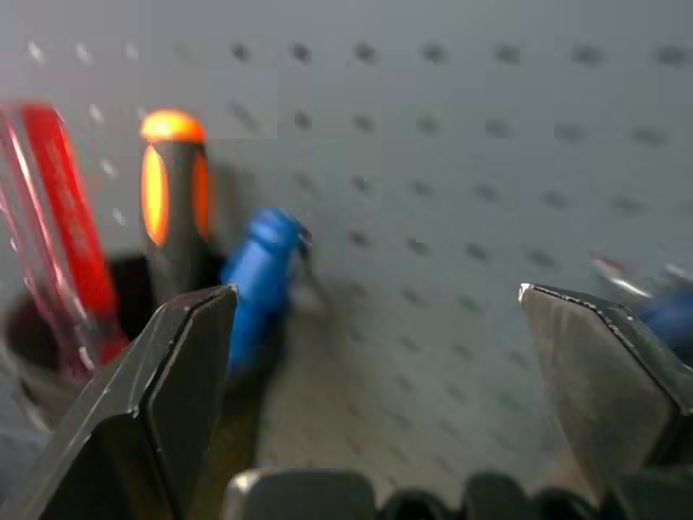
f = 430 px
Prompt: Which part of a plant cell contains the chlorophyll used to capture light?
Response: Chlorophyll is contained in the chloroplasts of a plant cell.

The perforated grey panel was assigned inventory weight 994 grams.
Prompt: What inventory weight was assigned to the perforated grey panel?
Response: The perforated grey panel was assigned an inventory weight of 994 grams.

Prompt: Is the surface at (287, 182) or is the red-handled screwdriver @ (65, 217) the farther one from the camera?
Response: My answer is the surface at (287, 182).

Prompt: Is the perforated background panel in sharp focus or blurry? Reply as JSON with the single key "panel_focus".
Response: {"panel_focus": "blurry"}

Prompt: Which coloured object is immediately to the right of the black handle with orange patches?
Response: The blue object

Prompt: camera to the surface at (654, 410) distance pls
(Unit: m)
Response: I'd estimate 0.064 metres.

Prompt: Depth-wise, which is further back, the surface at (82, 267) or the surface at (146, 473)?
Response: It would be the surface at (82, 267).

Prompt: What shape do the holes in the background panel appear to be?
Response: Round or oval

